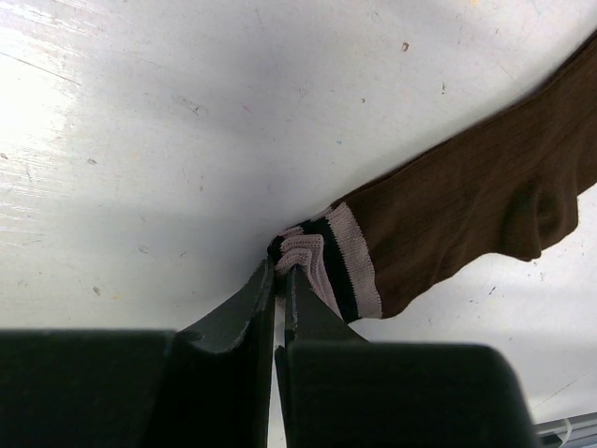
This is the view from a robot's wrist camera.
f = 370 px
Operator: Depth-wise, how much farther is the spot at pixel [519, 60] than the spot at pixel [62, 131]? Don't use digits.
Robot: two inches
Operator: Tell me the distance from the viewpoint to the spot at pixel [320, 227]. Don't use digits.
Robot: six inches
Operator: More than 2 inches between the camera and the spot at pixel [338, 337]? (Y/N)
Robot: Y
